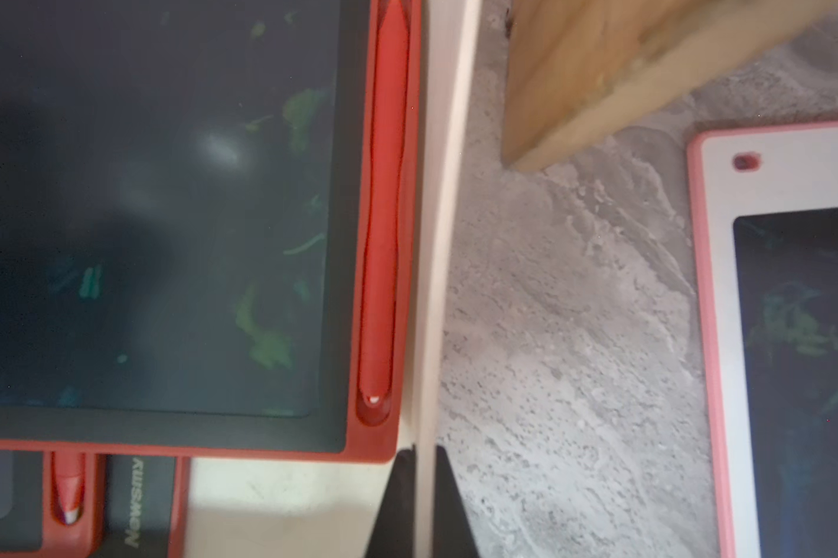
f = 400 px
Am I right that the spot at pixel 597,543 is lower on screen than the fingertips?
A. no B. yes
B. yes
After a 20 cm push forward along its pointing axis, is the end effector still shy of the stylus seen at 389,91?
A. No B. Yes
A. No
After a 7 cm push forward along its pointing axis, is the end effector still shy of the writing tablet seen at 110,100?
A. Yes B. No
B. No
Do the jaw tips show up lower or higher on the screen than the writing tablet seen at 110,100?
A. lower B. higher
A. lower
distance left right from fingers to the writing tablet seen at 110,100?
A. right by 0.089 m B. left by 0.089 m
B. left by 0.089 m
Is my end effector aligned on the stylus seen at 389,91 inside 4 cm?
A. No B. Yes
A. No
